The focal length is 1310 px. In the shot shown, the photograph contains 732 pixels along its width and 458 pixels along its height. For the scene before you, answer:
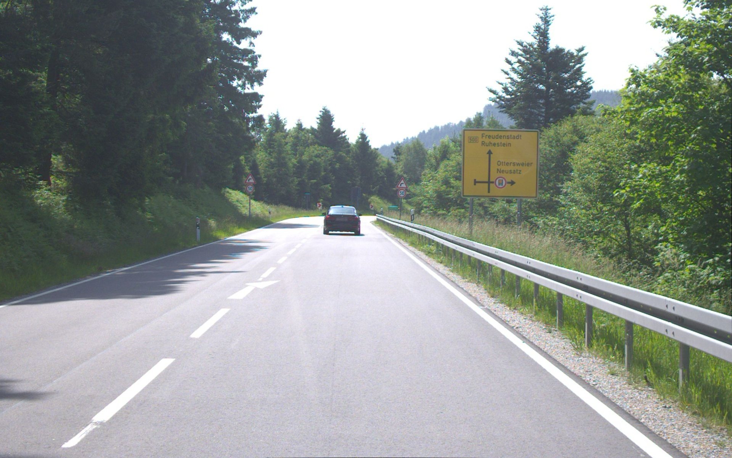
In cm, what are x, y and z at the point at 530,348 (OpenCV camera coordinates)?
(174, 129, 1362)

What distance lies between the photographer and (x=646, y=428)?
8894 millimetres

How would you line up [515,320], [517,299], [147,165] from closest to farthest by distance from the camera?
1. [515,320]
2. [517,299]
3. [147,165]

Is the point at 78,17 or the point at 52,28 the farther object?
the point at 78,17

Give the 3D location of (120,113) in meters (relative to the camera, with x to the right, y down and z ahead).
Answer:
(-8.13, -3.68, 43.74)

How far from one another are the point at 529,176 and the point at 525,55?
36.3 metres

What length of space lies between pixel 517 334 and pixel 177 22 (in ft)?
109

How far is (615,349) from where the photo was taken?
1329cm

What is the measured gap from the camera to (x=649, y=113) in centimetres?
2896

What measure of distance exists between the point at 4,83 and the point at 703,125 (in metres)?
19.9

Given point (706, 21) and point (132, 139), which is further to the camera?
point (132, 139)

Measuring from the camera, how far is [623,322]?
14543 mm

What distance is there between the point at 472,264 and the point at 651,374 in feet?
60.2

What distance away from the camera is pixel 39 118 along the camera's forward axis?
36384mm

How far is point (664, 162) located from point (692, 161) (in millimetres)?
1172

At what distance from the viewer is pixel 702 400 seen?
32.1ft

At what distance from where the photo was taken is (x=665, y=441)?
27.6ft

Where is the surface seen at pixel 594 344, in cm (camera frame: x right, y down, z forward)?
(246, 127, 1392)

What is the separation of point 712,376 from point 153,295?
12.7 meters

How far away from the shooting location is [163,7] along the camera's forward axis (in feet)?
150

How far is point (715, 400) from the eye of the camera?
9.52m

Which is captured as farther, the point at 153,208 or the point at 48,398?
the point at 153,208

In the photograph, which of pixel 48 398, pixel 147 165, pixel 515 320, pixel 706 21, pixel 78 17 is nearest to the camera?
pixel 48 398
